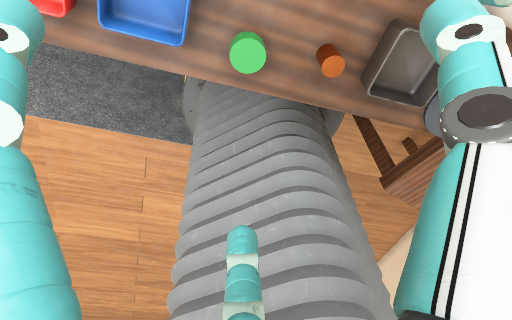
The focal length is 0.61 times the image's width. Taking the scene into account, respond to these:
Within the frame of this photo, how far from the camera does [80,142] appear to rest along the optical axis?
1.405m

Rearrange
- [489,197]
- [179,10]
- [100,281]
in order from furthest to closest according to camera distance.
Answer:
[100,281], [179,10], [489,197]

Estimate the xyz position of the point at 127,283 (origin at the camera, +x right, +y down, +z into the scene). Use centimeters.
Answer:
(-91.2, 87.6, 224.5)

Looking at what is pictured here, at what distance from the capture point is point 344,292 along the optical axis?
368mm

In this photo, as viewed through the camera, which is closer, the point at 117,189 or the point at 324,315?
the point at 324,315

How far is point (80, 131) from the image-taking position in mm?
1366

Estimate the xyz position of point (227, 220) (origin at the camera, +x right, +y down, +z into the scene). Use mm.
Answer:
(-45, 95, 499)

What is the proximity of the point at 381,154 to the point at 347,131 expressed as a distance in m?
0.409

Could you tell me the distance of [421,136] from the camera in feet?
4.851

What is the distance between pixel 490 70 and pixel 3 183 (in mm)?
106

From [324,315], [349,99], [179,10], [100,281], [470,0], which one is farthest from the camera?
[100,281]

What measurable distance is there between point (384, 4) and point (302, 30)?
98 millimetres

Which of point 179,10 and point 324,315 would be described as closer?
point 324,315

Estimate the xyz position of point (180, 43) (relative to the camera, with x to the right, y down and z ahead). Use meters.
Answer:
(-0.084, -0.130, 0.352)

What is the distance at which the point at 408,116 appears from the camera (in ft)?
1.565

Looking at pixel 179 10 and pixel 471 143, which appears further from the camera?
pixel 179 10

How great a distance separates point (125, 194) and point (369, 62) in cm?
151.3

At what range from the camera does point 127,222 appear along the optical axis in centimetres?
179.3

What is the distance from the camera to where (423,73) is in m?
0.426

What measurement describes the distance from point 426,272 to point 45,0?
431 millimetres

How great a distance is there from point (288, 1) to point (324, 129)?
0.519 meters

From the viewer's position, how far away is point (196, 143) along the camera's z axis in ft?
2.409

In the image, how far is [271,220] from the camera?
0.456 metres
